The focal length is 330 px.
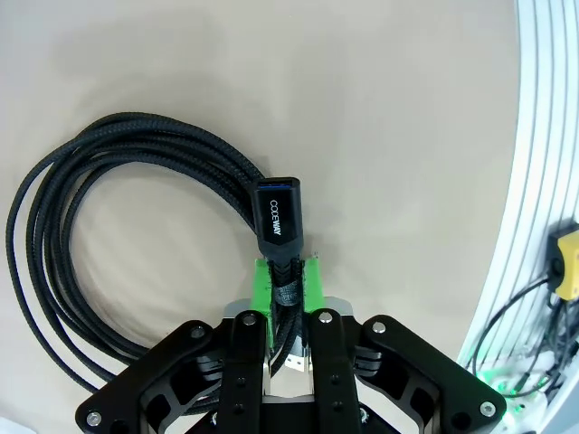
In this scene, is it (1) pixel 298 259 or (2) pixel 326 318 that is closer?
(2) pixel 326 318

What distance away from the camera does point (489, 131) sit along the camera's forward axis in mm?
141

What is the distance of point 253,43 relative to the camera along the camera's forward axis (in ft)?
0.403

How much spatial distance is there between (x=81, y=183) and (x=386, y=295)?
0.168 metres

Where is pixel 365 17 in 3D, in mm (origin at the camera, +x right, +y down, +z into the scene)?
(33, -89, 120)

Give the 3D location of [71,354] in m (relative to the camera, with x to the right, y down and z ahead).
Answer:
(-0.149, 0.091, 0.177)

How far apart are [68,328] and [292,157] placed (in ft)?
0.566

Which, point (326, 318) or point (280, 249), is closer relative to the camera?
point (326, 318)

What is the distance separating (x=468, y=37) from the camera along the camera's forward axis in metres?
0.124

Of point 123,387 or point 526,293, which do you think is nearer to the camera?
point 123,387

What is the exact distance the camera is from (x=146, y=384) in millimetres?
84

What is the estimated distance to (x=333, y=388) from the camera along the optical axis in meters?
0.080

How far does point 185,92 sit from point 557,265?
456mm

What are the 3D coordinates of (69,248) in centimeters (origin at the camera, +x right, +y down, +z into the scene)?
(-11.8, 1.4, 15.0)

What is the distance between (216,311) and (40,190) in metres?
0.112

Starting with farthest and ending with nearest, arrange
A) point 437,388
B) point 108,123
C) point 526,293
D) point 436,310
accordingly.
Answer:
1. point 526,293
2. point 436,310
3. point 108,123
4. point 437,388

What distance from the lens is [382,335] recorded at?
10.3 cm

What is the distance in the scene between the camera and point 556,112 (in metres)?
0.280

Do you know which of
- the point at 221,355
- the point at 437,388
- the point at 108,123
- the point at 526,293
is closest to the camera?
the point at 437,388

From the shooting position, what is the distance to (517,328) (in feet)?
1.288

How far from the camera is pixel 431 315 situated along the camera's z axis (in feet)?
0.588

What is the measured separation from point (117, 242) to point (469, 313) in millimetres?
210

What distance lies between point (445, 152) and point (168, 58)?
134mm
